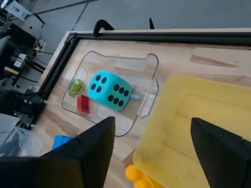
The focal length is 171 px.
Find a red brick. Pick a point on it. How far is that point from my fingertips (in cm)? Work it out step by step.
Where the fingertips would meet: pixel (154, 123), depth ≈ 10.9 cm
Red brick: pixel (83, 103), depth ≈ 52.4 cm
Ahead = object depth − fingertip depth = 52.4 − 10.9 = 41.5 cm
Right of the fingertips ≈ -17.8 cm
Down from the fingertips ≈ 0.8 cm
Straight-line distance = √(ahead² + right² + down²) = √(41.5² + (-17.8)² + 0.8²) = 45.2 cm
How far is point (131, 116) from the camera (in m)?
0.43
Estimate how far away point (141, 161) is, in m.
0.32
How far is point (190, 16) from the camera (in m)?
1.56
